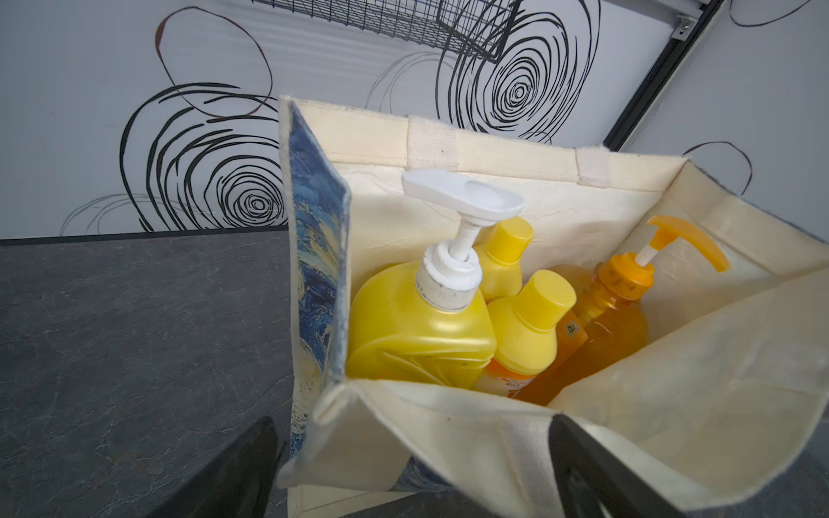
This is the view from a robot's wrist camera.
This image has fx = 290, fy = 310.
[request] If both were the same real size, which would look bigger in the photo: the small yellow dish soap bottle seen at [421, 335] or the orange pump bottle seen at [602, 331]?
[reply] The small yellow dish soap bottle
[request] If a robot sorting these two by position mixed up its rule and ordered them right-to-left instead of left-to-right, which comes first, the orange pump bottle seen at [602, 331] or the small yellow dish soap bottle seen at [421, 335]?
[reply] The orange pump bottle
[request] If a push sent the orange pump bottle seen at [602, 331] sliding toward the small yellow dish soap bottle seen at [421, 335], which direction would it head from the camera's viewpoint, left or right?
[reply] Left
